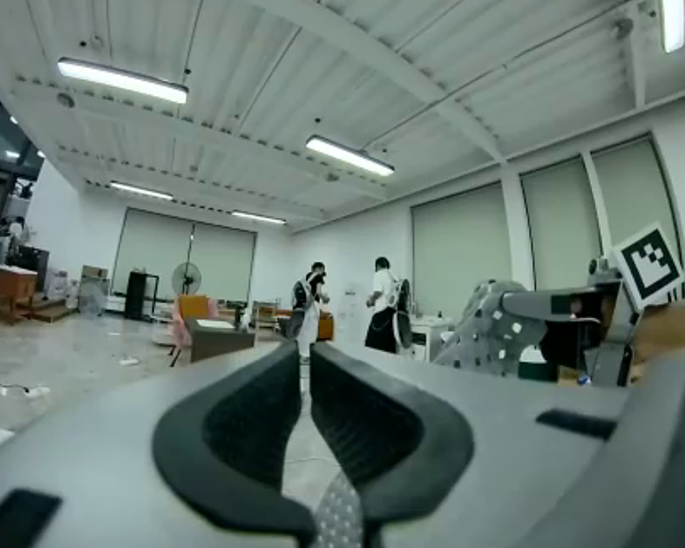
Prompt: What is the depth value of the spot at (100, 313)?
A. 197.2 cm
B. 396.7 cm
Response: B. 396.7 cm

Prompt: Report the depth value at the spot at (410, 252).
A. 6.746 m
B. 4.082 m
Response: B. 4.082 m

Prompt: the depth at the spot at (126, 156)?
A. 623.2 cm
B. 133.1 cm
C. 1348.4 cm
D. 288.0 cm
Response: D. 288.0 cm

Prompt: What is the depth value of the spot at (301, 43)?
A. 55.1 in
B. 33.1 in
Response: A. 55.1 in

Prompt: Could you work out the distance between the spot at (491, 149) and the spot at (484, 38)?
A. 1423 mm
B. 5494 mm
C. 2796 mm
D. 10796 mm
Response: A. 1423 mm

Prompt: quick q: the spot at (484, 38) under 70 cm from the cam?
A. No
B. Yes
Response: A. No

